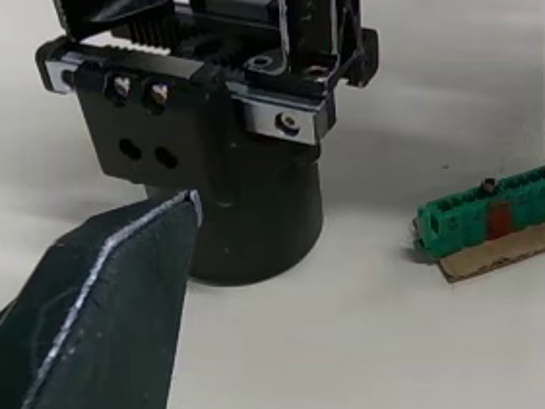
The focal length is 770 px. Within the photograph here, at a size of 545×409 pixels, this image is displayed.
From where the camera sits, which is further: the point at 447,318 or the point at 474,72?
the point at 474,72

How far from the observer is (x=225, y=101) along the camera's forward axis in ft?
0.56

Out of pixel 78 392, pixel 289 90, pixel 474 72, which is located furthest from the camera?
pixel 474 72

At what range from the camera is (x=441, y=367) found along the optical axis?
0.18 meters

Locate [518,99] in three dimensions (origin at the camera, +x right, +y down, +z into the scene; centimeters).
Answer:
(8.7, -3.7, 26.2)

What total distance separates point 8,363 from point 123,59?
0.399 feet

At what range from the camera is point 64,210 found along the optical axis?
24.8 centimetres

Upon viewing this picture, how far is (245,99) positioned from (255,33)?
29 mm

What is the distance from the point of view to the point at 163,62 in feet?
0.58

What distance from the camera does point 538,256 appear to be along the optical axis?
0.20 meters

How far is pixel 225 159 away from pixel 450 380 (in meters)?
0.07

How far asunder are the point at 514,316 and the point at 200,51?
0.10 metres

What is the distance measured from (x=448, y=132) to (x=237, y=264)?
9.0cm

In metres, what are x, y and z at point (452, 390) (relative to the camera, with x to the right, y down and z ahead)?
(0.042, 0.044, 0.179)

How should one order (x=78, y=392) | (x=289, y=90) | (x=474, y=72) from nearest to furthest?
(x=78, y=392), (x=289, y=90), (x=474, y=72)

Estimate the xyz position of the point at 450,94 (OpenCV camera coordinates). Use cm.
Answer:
(6.3, -4.0, 26.8)

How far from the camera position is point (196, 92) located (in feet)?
0.54

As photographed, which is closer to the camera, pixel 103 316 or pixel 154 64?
pixel 103 316

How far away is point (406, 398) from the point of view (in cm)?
17.9

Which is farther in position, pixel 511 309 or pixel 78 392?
pixel 511 309

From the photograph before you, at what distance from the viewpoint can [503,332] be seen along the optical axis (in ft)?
0.62

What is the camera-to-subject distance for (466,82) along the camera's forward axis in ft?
0.89

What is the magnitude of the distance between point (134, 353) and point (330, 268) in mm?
134
